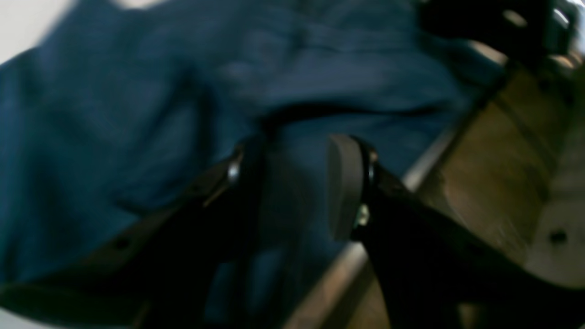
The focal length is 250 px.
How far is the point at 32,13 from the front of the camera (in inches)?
4.88

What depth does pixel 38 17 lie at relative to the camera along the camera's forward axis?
0.409 ft
